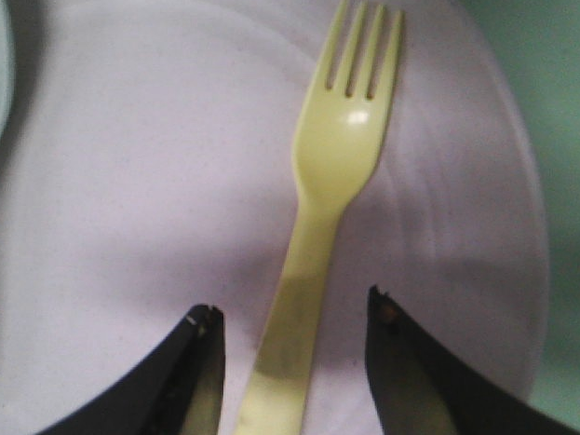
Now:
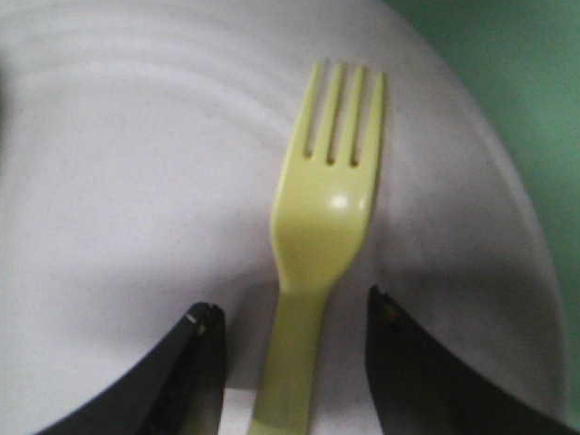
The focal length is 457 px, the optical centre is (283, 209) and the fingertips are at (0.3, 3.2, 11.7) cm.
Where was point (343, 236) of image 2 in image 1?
[357, 160]
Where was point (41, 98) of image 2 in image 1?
[85, 24]
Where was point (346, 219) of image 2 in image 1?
[361, 145]
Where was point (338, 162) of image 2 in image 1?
[355, 95]
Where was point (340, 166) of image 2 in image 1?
[357, 99]
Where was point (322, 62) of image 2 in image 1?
[346, 2]
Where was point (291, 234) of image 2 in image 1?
[310, 158]
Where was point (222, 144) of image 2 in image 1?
[250, 77]
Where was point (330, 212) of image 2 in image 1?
[345, 140]
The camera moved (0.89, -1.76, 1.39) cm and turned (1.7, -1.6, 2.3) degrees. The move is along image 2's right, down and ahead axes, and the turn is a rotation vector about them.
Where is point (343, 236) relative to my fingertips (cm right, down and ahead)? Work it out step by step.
Same point in image 1: (357, 160)
Lens distortion: small
With the camera's turn undone = (357, 160) rotated by (-1.7, 1.6, -2.3) degrees = (368, 170)
Shift in y = 170 - 236 = -66 px
Pixels from centre = 170 - 209 = -39 px
Depth = (focal length * move down - pixels from centre * move ahead) / shift = (457 * (-1.76) - (-39) * 1.39) / (-66) = (-804.32 - (-54.21)) / (-66) = -750.11 / (-66) = 11.4 cm
Right of the camera = (x - centre x) * depth / focal length = (343 - 283) * 11.4 / 457 = 1.5 cm
Down from the camera = (y - centre y) * depth / focal length = (236 - 209) * 11.4 / 457 = 0.7 cm
Offset = (right, down, depth) - fingertips = (1.5, 0.7, 11.4) - (0.3, 3.2, 11.7) = (1.2, -2.5, -0.3) cm
If I closed now, would that point be between the fingertips? no
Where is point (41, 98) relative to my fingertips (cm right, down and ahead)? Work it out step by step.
Same point in image 1: (85, 24)
Lens distortion: small
With the camera's turn undone = (85, 24) rotated by (-1.7, 1.6, -2.3) degrees = (95, 49)
Shift in x = 95 - 41 = 54 px
Pixels from centre = 95 - 283 = -188 px
Depth = (focal length * move right - pixels from centre * move ahead) / shift = (457 * 0.89 - (-188) * 1.39) / 54 = (406.73 - (-261.32)) / 54 = 668.05 / 54 = 12.4 cm
Right of the camera = (x - centre x) * depth / focal length = (41 - 283) * 12.4 / 457 = -6.6 cm
Down from the camera = (y - centre y) * depth / focal length = (98 - 209) * 12.4 / 457 = -3.0 cm
Offset = (right, down, depth) - fingertips = (-6.6, -3.0, 12.4) - (0.3, 3.2, 11.7) = (-6.9, -6.2, 0.7) cm
If I closed now, would that point be between the fingertips? no
